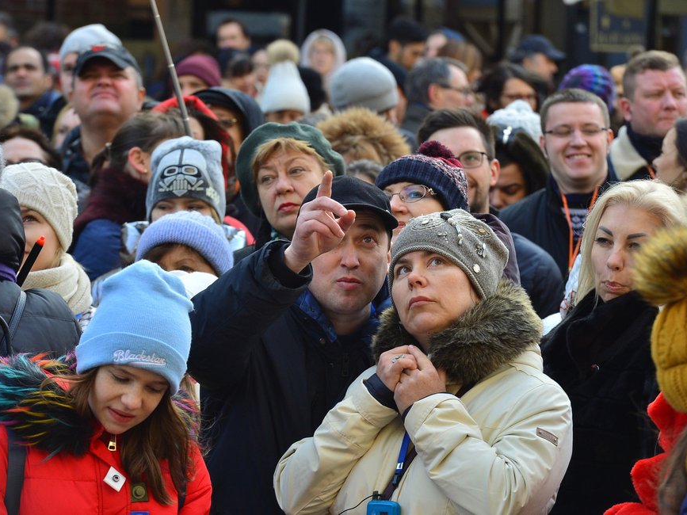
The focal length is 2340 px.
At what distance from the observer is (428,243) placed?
715cm

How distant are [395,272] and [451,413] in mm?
996

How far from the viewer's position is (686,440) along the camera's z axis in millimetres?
5058

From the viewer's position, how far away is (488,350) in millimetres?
6740

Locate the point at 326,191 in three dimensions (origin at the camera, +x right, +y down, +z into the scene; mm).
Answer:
(-50, -198, 7015)

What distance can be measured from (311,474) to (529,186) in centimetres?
724

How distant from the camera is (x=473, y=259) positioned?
23.5 feet

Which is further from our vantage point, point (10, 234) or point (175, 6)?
point (175, 6)

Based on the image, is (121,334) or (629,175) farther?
(629,175)

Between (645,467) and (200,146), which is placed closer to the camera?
(645,467)

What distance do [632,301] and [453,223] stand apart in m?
0.69

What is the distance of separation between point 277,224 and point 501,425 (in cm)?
306

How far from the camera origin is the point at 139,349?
639cm

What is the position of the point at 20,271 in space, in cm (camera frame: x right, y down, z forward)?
(-109, 5, 786)

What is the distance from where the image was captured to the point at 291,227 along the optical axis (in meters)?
9.43

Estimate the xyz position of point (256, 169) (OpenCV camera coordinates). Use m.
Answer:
(-0.37, -0.37, 9.88)

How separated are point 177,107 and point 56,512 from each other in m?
6.86

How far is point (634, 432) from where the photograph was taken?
7.36m

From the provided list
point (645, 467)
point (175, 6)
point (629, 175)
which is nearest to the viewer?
point (645, 467)

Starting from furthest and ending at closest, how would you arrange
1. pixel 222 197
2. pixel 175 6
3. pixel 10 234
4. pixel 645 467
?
1. pixel 175 6
2. pixel 222 197
3. pixel 10 234
4. pixel 645 467

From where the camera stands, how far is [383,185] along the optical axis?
30.3 feet

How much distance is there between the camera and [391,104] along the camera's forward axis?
52.3ft

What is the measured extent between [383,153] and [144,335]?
5.95 metres
